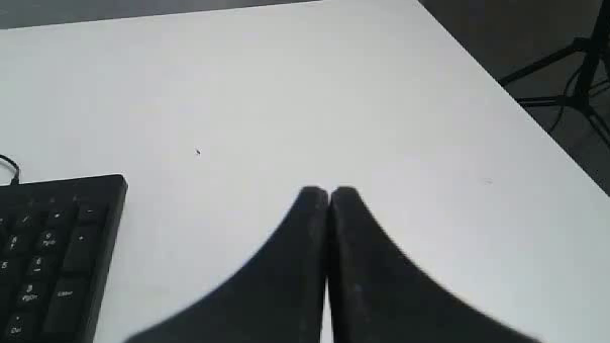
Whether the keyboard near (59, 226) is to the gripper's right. no
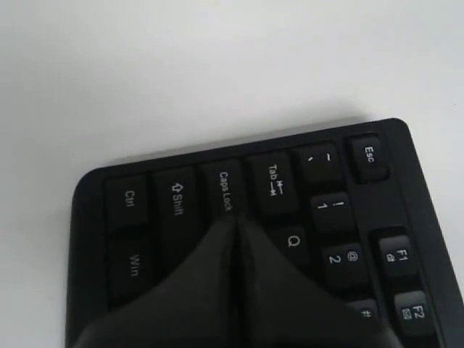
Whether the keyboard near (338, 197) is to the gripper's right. yes
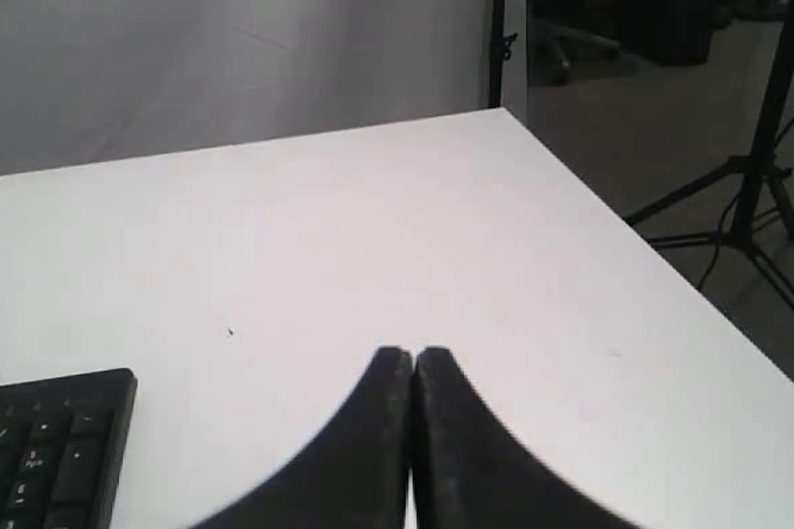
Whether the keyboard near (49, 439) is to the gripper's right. no
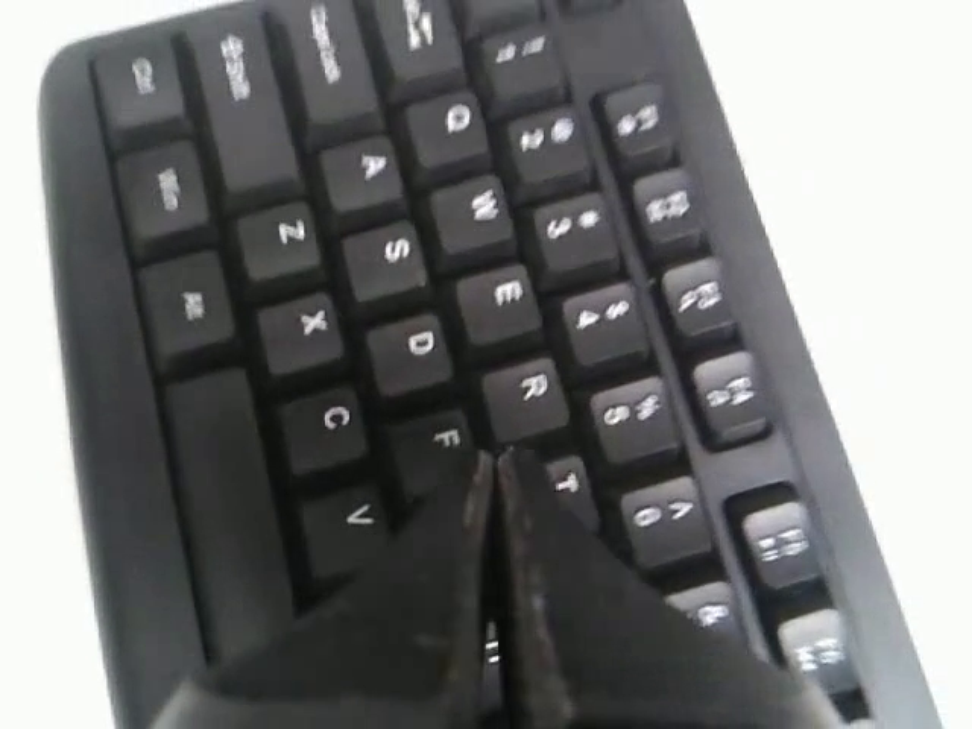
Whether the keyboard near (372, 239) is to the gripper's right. no
